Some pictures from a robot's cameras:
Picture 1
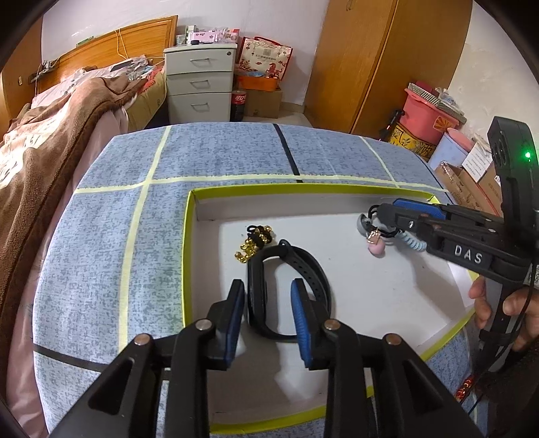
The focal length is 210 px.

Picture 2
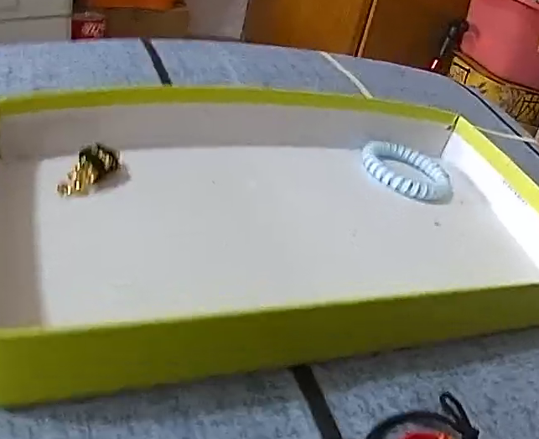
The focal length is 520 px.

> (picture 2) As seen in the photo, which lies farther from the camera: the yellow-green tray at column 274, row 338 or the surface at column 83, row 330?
yellow-green tray at column 274, row 338
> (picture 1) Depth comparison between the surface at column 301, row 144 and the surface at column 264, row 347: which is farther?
surface at column 301, row 144
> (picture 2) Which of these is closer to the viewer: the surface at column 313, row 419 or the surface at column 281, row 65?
surface at column 313, row 419
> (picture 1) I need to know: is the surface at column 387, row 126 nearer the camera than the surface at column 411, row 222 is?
no
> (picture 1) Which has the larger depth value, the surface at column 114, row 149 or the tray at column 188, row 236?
surface at column 114, row 149
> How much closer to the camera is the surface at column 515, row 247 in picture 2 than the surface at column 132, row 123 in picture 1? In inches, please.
13.6
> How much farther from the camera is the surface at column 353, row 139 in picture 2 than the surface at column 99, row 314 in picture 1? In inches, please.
8.0
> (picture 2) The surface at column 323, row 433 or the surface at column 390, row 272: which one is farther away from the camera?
surface at column 390, row 272
